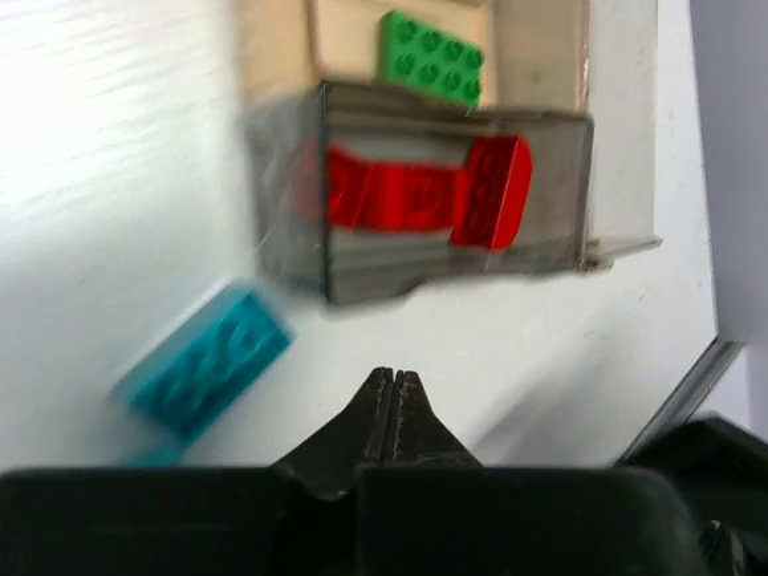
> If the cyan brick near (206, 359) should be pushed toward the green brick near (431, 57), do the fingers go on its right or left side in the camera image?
left
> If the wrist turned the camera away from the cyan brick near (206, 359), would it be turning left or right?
right
